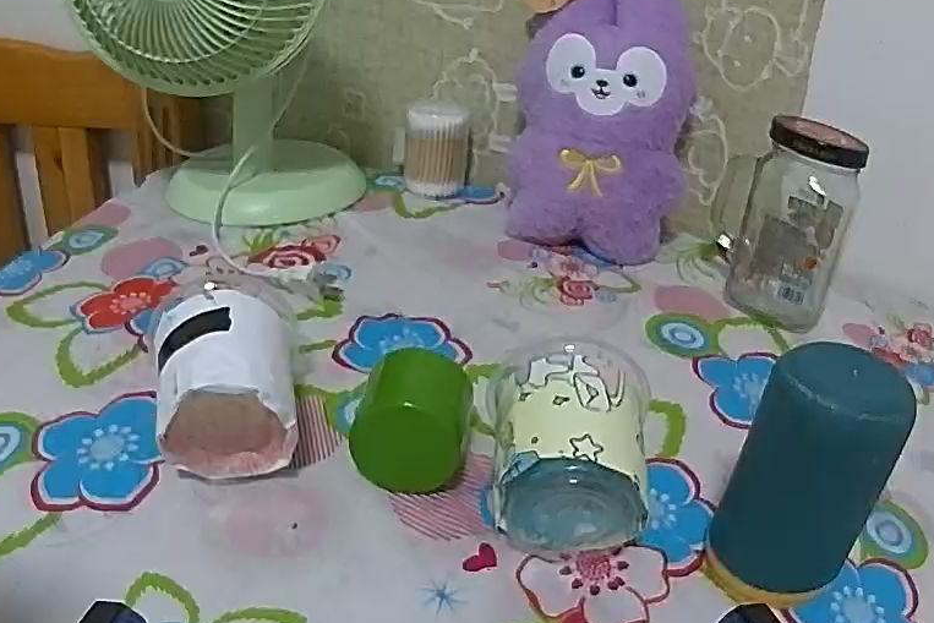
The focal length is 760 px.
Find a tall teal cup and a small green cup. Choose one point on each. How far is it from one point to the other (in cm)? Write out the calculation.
Tall teal cup: pixel (839, 413), depth: about 24.1 cm
Small green cup: pixel (410, 424), depth: about 32.0 cm
Gap in the image plane: about 15.4 cm
Depth gap = 32.0 - 24.1 = 7.9 cm
Straight-line distance = sqrt(gap in the image plane^2 + depth gap^2) = sqrt(15.4^2 + 7.9^2) = 17.3 cm
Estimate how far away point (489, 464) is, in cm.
36.2
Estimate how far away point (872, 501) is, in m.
0.262
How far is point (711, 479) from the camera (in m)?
0.365
